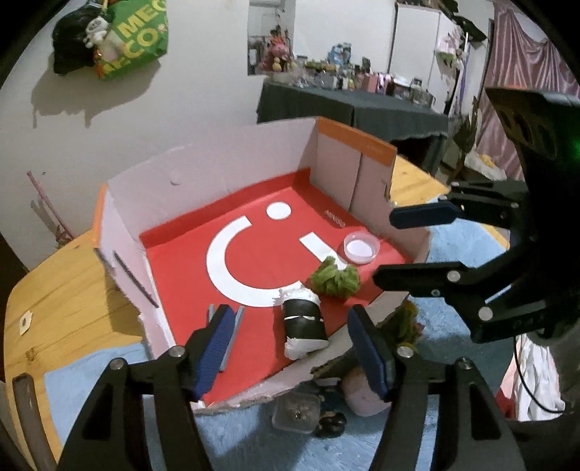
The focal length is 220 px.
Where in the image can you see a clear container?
(295, 413)

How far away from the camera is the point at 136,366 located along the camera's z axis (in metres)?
0.062

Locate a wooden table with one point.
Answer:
[65, 290]

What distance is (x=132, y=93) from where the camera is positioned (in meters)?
0.615

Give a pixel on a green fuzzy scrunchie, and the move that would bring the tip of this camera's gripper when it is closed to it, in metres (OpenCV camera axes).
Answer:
[335, 277], offset (0.040, -0.009, 0.061)

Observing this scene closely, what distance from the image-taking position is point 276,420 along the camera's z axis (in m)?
0.135

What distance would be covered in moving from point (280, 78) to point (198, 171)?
42.52 inches

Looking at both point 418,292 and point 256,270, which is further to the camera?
point 256,270

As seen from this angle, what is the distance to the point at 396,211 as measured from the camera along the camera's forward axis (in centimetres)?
15.4

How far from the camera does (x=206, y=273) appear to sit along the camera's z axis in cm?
22.3

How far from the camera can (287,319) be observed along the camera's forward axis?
6.60 inches

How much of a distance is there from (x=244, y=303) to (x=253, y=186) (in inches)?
6.11

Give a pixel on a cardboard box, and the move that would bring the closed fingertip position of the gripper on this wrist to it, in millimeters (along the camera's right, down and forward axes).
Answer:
(218, 163), offset (-82, -131, 101)

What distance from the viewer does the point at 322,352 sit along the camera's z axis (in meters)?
0.152

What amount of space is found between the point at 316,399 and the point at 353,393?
0.031 meters

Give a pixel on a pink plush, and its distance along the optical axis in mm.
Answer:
[363, 395], 126 mm

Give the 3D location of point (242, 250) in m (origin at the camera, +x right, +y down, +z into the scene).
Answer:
(-0.054, 0.003, 0.246)

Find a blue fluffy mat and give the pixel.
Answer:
[254, 442]

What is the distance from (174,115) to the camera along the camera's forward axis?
83.3 cm

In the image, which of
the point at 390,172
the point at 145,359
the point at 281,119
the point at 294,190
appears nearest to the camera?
the point at 145,359

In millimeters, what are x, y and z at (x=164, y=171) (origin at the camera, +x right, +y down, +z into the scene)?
(-131, -80, 195)

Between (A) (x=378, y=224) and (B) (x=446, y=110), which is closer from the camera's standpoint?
(A) (x=378, y=224)

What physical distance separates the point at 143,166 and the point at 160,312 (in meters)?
0.147
